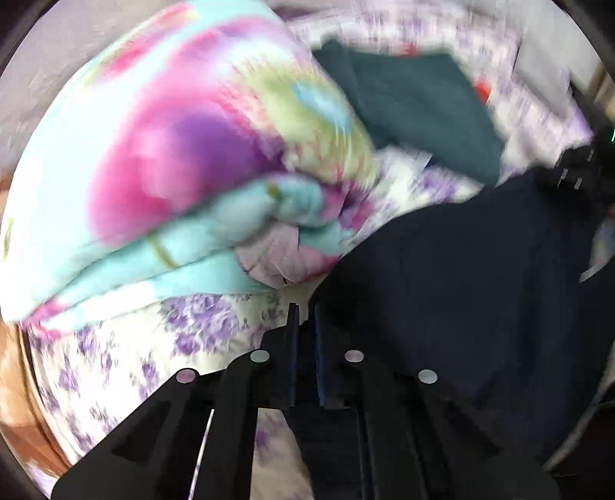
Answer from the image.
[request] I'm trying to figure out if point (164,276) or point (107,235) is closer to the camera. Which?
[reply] Point (107,235) is in front.
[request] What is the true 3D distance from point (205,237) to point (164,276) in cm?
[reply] I get 5.5 centimetres.
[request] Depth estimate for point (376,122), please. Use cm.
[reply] Looks like 20.3 centimetres.
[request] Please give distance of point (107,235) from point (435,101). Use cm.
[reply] Around 32.8 centimetres, point to point.
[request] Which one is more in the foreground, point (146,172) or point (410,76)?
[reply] Pretty sure it's point (146,172).
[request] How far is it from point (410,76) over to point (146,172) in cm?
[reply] Roughly 30.3 centimetres in a straight line.
